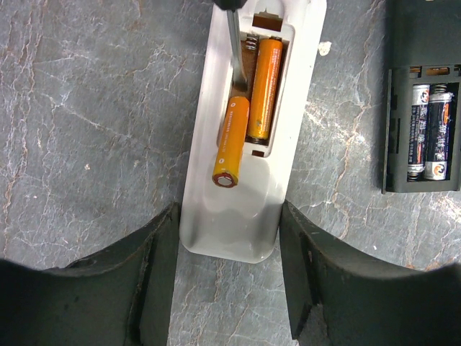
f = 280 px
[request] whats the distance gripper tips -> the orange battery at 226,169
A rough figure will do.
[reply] 2 in, roughly.
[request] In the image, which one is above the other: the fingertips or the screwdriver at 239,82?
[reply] The screwdriver at 239,82 appears above the fingertips in the image.
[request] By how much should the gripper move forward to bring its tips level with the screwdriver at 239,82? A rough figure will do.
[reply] Approximately 1 in.
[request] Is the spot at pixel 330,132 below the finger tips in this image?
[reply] No.
